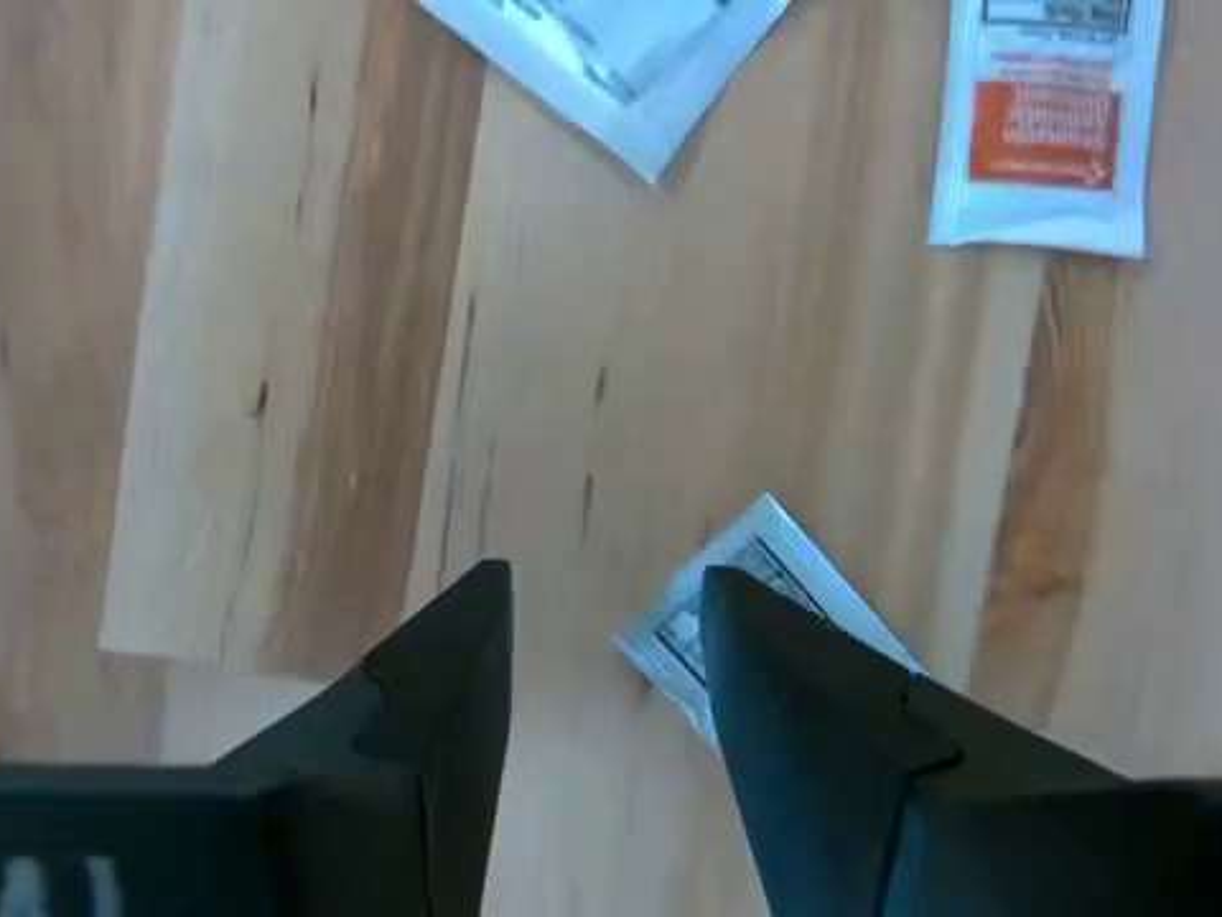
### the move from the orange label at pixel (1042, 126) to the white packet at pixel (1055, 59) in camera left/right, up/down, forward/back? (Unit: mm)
Right by 2 mm, then up by 10 mm, then forward by 0 mm.

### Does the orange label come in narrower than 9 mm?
Nope.

